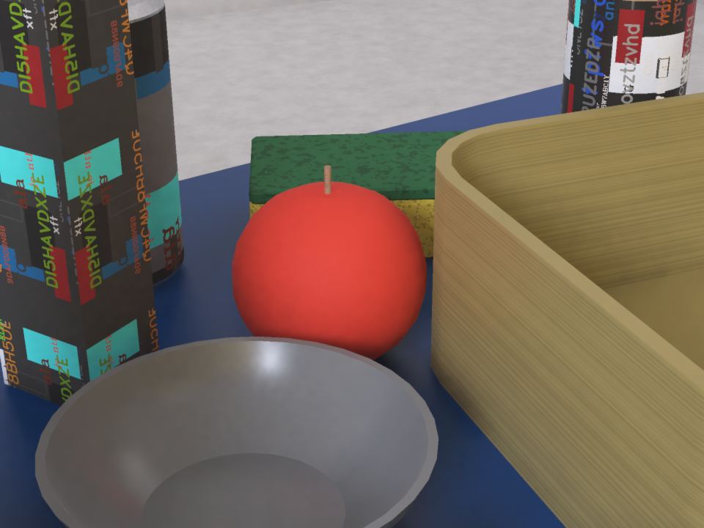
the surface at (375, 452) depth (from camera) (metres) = 0.393
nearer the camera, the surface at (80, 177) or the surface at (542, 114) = surface at (80, 177)
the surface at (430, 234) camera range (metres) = 0.540
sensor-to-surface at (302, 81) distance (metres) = 3.377
